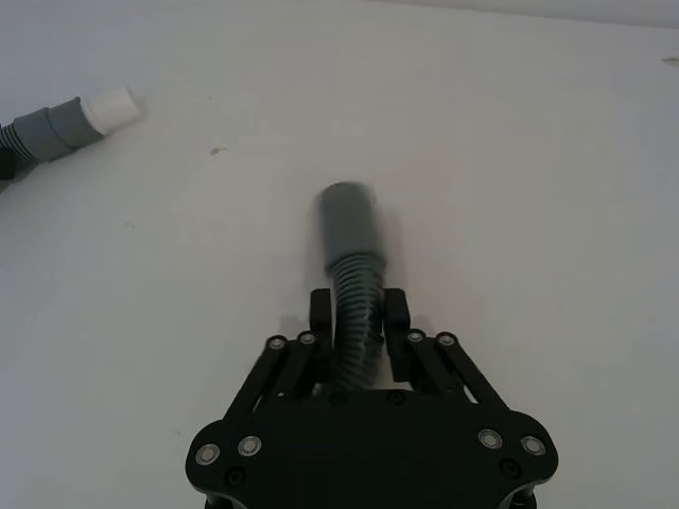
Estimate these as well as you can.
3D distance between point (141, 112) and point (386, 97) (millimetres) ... 153
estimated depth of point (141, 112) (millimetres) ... 260
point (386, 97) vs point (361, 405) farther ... point (386, 97)
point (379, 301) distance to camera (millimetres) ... 167
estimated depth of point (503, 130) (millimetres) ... 224
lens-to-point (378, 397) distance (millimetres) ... 118
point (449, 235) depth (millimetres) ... 197
